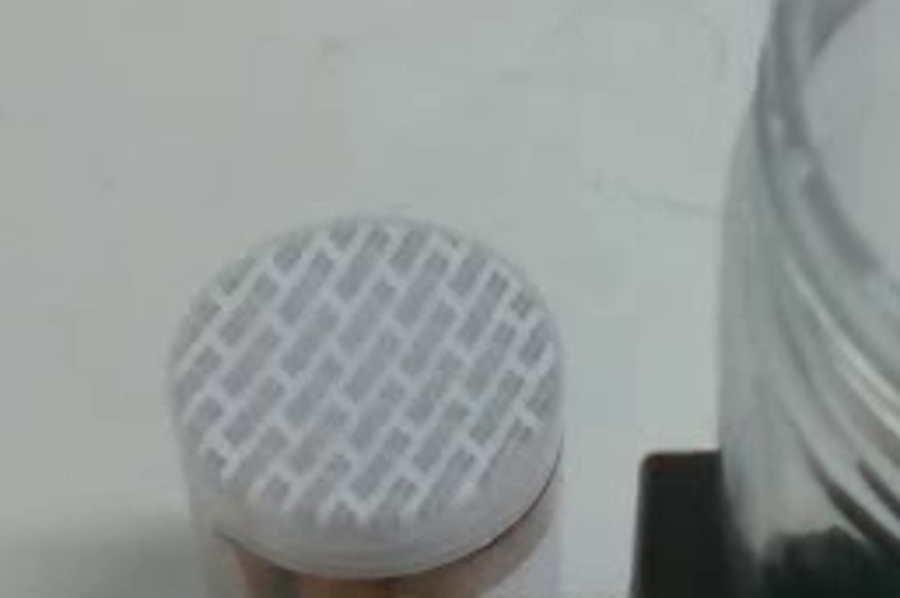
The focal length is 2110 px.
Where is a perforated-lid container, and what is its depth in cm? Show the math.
Position in the image: (369, 365)
Edges: (184, 456), (559, 450)
Apparent size = √((559 - 184)² + (456 - 450)²) = 375 px
Actual size ≈ 5.9 cm
Depth = focal length · actual size / apparent size = 2110 · 5.9 / 375 = 33.2 cm
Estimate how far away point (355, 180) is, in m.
0.531
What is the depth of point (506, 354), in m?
0.348
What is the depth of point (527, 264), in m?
0.516
